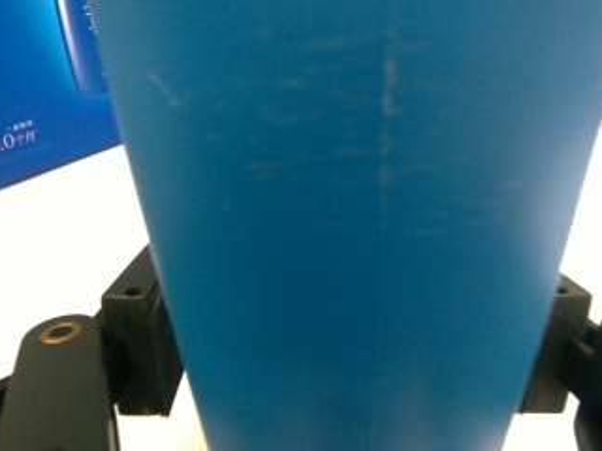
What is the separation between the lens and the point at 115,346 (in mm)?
69

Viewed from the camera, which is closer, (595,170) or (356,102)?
(356,102)

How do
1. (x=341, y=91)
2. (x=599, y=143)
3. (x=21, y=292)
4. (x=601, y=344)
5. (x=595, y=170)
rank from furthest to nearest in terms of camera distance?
(x=599, y=143) → (x=595, y=170) → (x=21, y=292) → (x=601, y=344) → (x=341, y=91)

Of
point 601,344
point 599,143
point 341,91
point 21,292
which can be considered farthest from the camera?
point 599,143

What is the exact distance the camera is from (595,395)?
66 millimetres

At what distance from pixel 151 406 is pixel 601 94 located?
0.265ft

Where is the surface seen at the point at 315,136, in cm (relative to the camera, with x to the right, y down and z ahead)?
(0.1, -0.8, 3.8)

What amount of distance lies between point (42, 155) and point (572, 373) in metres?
0.349

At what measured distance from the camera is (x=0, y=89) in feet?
0.890

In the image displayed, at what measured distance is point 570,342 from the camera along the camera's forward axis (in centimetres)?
7.4

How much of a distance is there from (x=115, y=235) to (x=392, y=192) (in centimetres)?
22.9

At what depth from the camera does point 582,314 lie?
73 mm

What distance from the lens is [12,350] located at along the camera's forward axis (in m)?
0.167

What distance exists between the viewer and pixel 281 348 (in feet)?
0.162

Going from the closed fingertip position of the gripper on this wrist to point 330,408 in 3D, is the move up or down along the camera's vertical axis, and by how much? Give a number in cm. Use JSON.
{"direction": "down", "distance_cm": 1.7}

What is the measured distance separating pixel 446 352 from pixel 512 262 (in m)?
0.013

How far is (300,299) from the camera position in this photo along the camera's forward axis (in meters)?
0.046

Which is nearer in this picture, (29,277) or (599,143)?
(29,277)

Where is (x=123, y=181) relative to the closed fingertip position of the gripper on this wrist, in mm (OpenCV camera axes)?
(-136, -39, 183)

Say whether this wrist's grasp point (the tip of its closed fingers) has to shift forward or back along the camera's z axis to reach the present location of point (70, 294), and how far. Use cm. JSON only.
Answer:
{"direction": "forward", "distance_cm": 8.3}

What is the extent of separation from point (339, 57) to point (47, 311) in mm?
201

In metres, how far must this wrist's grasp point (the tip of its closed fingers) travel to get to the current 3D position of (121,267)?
0.140

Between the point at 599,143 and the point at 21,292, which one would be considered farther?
the point at 599,143

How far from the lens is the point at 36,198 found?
0.280 meters

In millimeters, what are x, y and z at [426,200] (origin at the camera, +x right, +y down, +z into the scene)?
(12, -2, 40)

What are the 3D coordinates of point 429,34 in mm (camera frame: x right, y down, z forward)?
(11, -16, 34)
